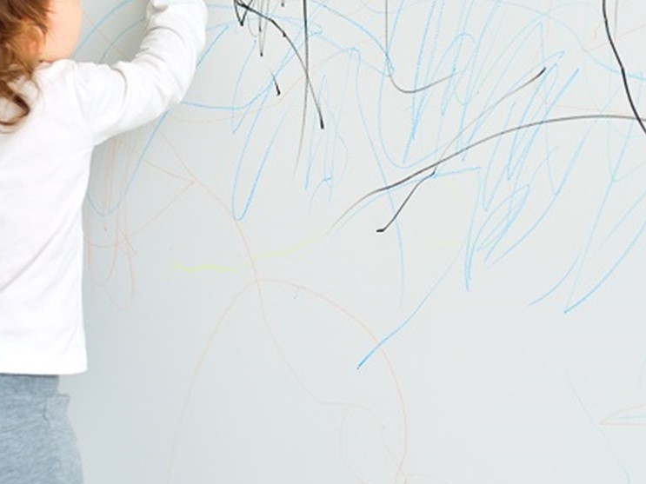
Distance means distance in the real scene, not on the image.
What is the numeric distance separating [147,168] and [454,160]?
0.41 m

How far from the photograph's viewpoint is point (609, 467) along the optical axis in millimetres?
1345

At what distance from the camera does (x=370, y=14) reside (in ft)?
4.71

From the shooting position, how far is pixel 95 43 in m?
1.59

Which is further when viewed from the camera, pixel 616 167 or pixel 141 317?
pixel 141 317

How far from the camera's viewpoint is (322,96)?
147 cm

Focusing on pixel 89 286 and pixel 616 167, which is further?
pixel 89 286

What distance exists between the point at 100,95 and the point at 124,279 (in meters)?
0.32

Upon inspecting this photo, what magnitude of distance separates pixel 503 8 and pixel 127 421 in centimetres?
71

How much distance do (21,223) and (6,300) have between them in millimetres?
82

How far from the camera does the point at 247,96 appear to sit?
151 cm

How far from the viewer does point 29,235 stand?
4.38 ft

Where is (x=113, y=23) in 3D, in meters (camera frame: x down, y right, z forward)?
(-0.28, -0.27, 1.58)

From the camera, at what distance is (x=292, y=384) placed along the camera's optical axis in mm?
1501

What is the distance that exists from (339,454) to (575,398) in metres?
0.29

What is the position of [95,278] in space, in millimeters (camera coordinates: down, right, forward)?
(47, -295, 1617)

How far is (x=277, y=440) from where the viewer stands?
1516 mm

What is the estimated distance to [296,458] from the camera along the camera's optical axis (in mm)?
1506

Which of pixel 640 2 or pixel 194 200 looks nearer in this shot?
pixel 640 2

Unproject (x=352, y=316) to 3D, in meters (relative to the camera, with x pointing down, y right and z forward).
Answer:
(0.09, 0.03, 1.46)

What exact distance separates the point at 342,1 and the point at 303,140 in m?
0.17
